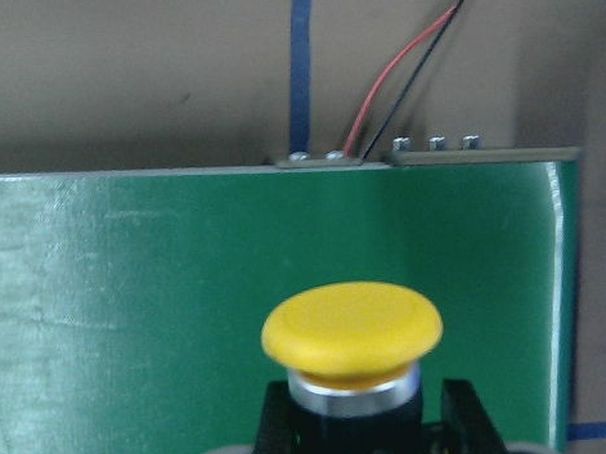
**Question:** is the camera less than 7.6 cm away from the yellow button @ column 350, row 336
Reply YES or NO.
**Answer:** NO

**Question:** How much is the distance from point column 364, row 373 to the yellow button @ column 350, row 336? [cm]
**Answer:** Approximately 0.9 cm.

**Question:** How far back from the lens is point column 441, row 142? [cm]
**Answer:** Depth: 29.6 cm.

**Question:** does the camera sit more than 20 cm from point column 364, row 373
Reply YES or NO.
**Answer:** NO

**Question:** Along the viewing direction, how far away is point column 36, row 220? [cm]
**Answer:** About 22.8 cm from the camera.

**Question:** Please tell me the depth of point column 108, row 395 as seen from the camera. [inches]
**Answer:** It's 9.5 in away.

